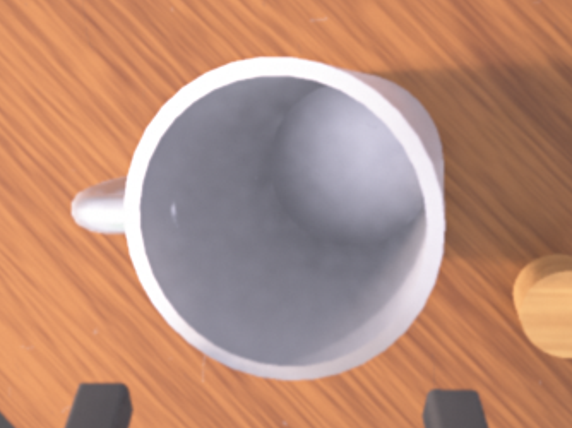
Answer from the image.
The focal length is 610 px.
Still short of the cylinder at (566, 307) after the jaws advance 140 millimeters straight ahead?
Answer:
No.
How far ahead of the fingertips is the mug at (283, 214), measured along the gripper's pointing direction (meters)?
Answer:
Roughly 0.109 meters.
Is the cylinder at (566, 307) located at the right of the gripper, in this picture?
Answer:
Yes.
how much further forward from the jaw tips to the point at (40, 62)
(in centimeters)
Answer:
Roughly 16.3 centimeters.
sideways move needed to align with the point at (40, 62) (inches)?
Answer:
3.9 inches left.
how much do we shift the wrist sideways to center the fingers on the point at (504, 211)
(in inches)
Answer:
3.1 inches right.
